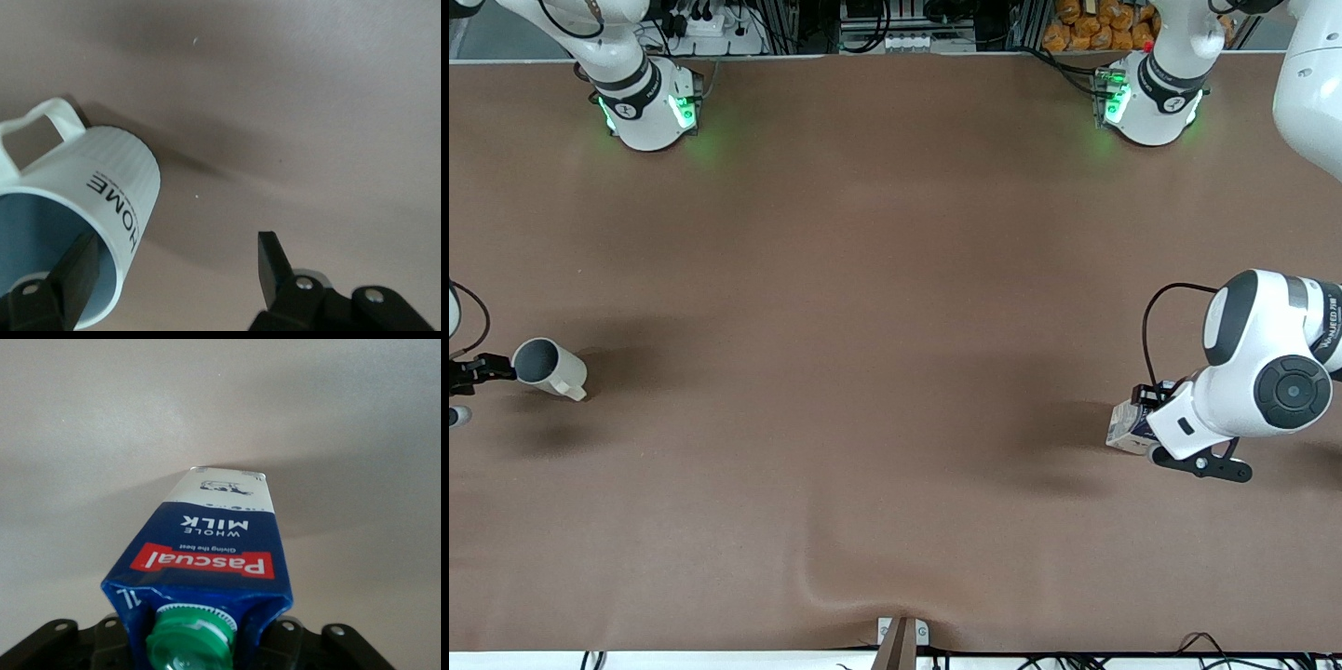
**Question:** I'm aiming for the cup located at (83, 214): left or right from here?
**Answer:** left

**Question:** Homework: in the wrist camera image, how far above or below the gripper axis is the cup located at (83, 214), in cm?
**Answer:** up by 1.5

